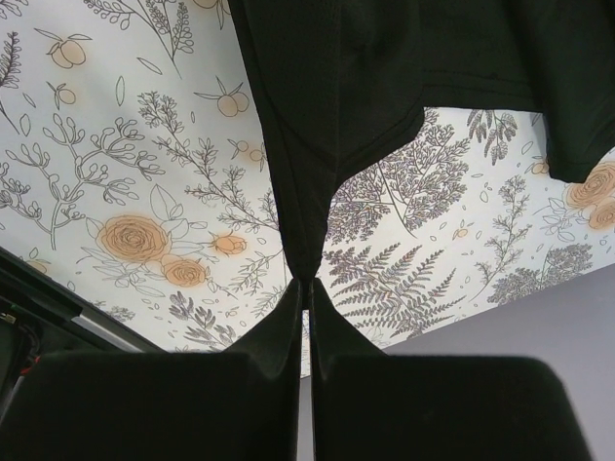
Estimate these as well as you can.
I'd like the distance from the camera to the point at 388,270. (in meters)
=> 0.287 m
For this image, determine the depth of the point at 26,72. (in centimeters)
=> 15.9 cm
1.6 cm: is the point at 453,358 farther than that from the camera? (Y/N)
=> Y
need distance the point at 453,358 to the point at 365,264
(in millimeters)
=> 247 mm
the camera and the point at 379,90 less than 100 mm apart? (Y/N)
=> N
